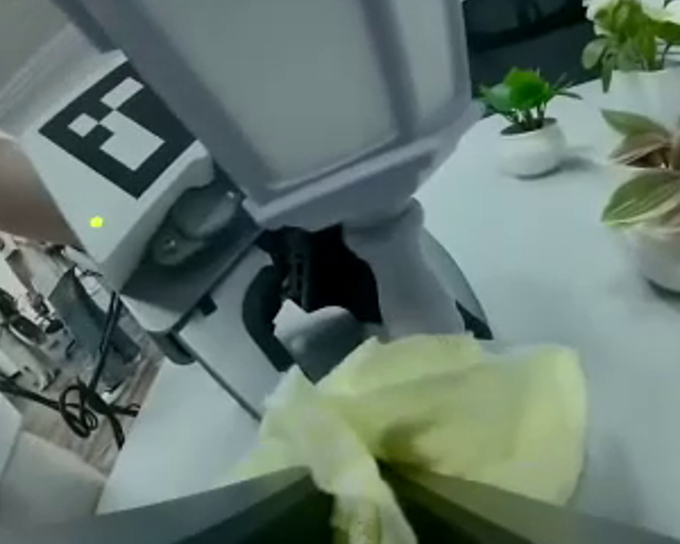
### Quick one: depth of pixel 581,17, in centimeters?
60.1 cm.

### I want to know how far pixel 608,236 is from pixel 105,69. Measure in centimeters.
27.6 cm.

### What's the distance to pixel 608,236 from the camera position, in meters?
0.176 m.

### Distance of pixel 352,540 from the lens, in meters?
0.079 m.

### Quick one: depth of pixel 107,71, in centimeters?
11.8 cm.

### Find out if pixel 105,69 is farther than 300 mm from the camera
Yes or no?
No.

